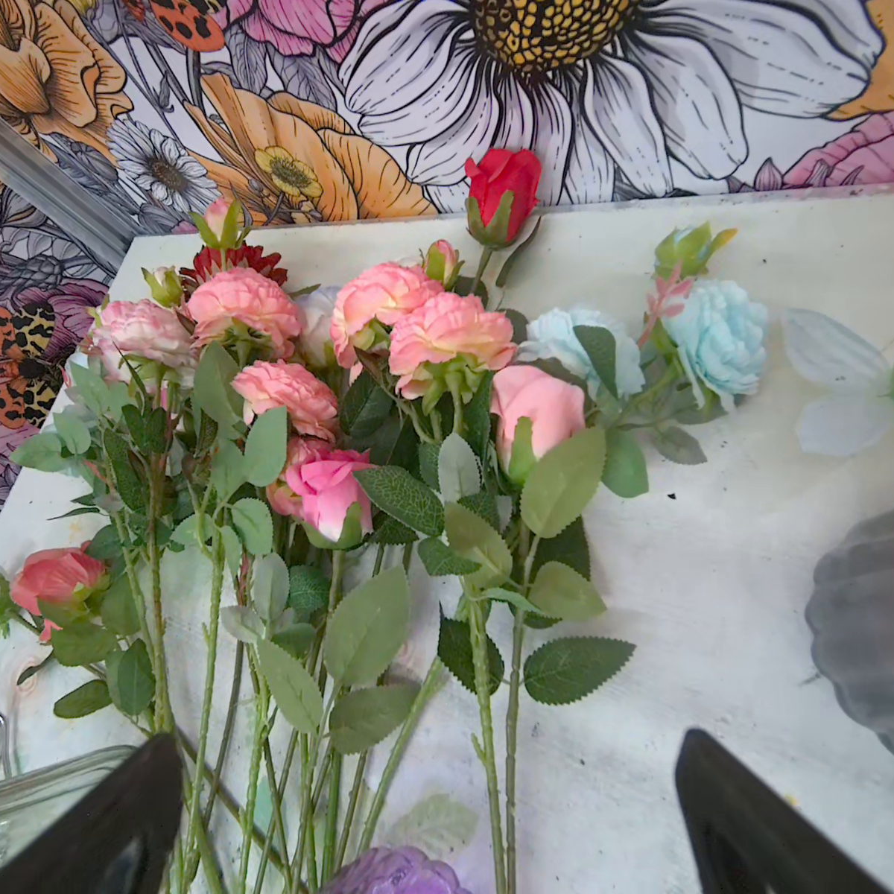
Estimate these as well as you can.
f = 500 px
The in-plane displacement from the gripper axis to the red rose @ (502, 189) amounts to 51 millimeters right and 94 millimeters up.
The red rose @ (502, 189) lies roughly 352 millimeters from the fingertips.
